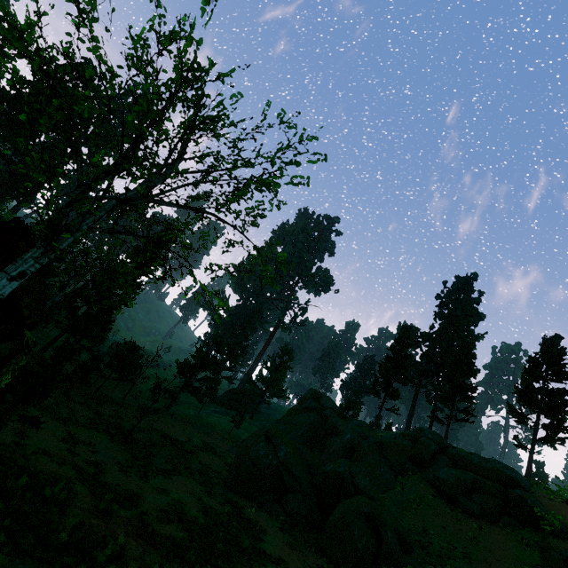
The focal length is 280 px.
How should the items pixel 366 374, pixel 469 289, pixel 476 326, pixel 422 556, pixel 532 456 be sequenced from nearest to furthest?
1. pixel 422 556
2. pixel 532 456
3. pixel 476 326
4. pixel 469 289
5. pixel 366 374

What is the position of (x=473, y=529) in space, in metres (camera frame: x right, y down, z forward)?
(13.65, 17.67, 20.45)

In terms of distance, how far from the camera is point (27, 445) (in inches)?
483

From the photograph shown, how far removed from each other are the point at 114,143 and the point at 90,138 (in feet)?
230

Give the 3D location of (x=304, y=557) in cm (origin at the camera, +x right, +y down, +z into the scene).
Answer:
(112, 1467, 1522)

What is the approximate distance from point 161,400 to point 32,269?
4889 cm

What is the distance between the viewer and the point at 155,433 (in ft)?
81.8

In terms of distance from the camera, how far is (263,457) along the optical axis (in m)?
21.5

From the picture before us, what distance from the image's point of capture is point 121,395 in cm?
4159

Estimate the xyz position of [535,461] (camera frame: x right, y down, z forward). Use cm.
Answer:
(6213, 4372, 7012)

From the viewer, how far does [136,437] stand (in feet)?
74.1

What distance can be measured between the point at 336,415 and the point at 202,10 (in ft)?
123

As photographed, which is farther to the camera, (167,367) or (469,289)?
(167,367)

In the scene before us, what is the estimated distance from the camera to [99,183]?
8.88 metres

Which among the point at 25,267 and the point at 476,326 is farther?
the point at 476,326

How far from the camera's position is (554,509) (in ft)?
69.3

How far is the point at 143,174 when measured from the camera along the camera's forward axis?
8.35 metres

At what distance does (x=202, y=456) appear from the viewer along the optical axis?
82.6 ft

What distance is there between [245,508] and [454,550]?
1450cm

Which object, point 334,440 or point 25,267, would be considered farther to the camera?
point 334,440

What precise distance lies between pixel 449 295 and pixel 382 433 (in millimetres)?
40651

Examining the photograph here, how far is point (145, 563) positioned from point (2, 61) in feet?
47.9

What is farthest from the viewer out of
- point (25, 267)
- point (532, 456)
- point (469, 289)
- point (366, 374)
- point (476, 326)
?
point (366, 374)
